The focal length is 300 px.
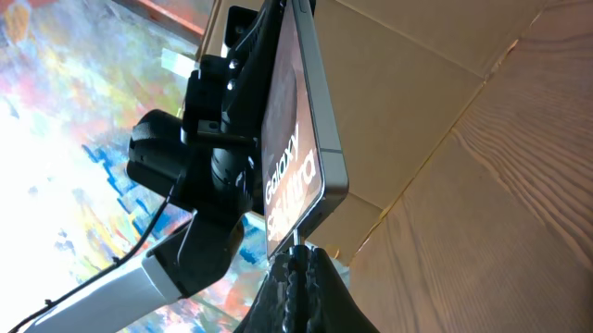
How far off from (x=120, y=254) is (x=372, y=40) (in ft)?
3.54

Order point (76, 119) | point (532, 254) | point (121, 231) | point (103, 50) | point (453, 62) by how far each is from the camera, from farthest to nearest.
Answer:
point (121, 231)
point (76, 119)
point (103, 50)
point (453, 62)
point (532, 254)

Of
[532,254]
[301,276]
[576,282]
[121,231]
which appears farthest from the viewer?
[121,231]

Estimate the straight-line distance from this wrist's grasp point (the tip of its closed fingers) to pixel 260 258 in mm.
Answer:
919

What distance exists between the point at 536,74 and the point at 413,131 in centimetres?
26.0

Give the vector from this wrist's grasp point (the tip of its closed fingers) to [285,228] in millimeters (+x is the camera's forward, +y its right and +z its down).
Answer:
(22, -3, -10)

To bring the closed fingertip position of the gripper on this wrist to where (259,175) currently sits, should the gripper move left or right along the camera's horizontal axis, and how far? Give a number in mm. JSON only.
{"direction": "left", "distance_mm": 26}

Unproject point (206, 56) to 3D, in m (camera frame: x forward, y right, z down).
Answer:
(0.210, -0.061, -0.076)

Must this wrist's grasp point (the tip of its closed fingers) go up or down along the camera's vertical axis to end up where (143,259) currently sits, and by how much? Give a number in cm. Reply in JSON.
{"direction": "down", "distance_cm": 5.2}

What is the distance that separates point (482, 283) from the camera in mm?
382

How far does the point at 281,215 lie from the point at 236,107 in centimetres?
7.8

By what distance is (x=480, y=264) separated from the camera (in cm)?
40.0

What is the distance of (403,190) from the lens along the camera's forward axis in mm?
766

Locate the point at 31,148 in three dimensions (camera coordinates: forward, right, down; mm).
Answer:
(968, -855, -53)

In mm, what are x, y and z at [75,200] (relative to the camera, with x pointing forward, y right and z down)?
(1021, -748, 122)

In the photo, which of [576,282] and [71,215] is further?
[71,215]

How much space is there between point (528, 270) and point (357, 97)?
0.48 metres

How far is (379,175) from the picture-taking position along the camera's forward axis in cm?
76.7

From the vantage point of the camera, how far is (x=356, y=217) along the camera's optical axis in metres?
0.83

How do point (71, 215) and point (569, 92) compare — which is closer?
point (569, 92)

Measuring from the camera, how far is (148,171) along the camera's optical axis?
0.26 m

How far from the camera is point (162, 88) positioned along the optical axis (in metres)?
0.81

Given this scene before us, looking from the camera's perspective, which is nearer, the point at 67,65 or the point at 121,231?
the point at 67,65

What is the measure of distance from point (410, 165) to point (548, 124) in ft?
1.12

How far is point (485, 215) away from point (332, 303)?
46.5 cm

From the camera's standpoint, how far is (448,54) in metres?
0.63

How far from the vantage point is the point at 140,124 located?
26.1cm
